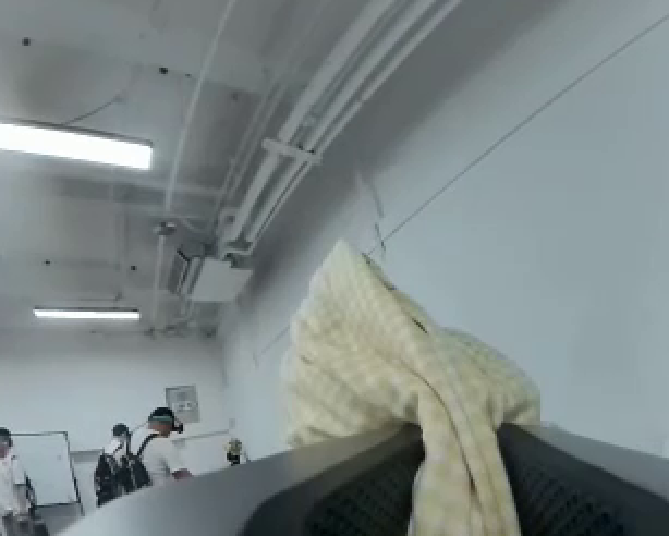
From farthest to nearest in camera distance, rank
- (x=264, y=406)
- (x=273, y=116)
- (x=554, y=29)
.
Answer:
(x=264, y=406) → (x=273, y=116) → (x=554, y=29)

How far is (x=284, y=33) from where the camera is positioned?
2.226m

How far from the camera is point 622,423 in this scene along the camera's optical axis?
0.792 m

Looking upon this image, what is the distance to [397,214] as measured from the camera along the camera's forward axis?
1922mm

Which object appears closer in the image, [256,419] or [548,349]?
[548,349]

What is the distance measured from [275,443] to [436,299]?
9.353ft

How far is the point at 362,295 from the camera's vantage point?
12.2 cm

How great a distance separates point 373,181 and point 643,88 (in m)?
1.627

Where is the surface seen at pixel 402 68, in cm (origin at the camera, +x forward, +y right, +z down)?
(200.7, 37.1, -134.0)

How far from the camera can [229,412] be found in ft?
16.714

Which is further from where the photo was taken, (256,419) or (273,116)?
(256,419)

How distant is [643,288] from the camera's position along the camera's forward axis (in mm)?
769

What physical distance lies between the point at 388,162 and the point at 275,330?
2.131 metres

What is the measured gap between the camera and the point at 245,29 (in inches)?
84.78

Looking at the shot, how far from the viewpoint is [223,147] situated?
3021 mm

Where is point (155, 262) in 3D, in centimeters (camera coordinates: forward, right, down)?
(395.0, -208.4, -6.3)

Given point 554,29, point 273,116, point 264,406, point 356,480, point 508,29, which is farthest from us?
point 264,406

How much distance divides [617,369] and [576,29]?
1.472 meters

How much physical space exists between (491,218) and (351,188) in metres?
1.224

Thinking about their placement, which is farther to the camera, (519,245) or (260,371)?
(260,371)

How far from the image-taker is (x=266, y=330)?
367.7 centimetres

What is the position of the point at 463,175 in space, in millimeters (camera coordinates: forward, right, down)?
(1506, 608, -467)

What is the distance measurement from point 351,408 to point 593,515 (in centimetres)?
8.0
